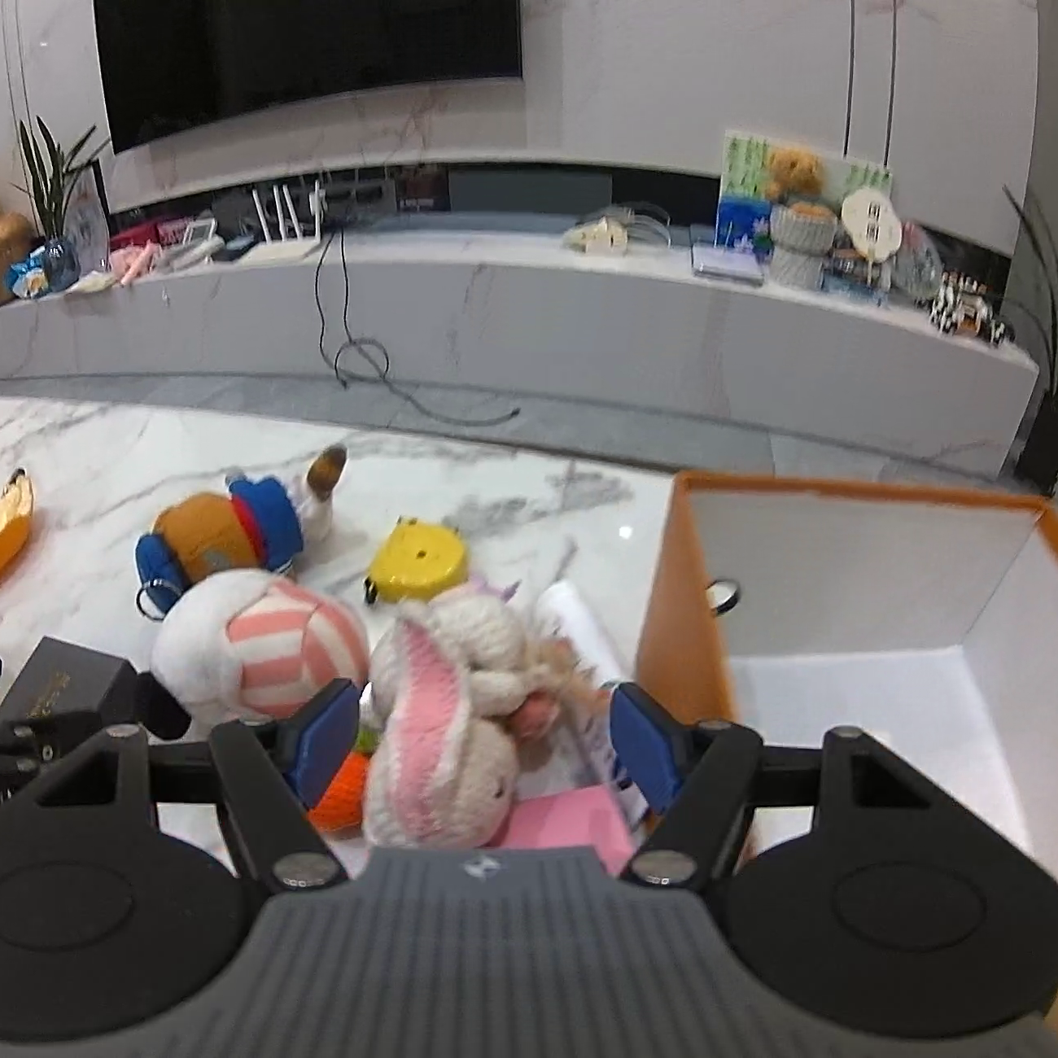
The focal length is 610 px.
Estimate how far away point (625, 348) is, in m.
1.189
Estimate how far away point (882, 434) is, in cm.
111.5
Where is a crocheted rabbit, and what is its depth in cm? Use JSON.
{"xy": [444, 769], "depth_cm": 18.4}
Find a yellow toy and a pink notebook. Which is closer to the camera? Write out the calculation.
Yellow toy: pixel (421, 560), depth: about 34.0 cm
Pink notebook: pixel (575, 817), depth: about 22.6 cm
Compare the depths: 22.6 < 34.0
Closer to the camera: pink notebook
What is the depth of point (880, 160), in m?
0.924
